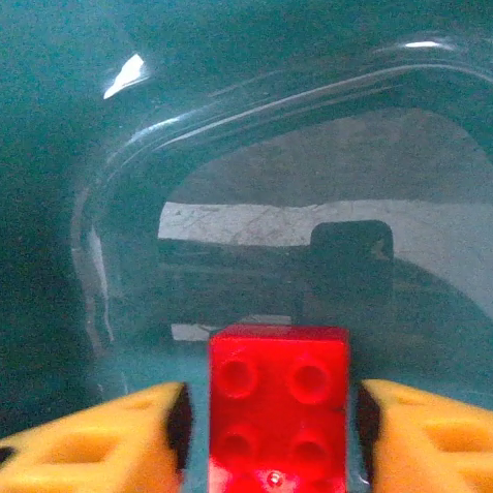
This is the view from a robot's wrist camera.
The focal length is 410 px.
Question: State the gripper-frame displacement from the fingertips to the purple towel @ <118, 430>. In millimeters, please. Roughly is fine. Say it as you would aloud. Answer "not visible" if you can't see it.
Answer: not visible

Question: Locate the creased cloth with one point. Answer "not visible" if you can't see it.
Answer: not visible

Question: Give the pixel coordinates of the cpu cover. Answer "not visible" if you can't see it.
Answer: not visible

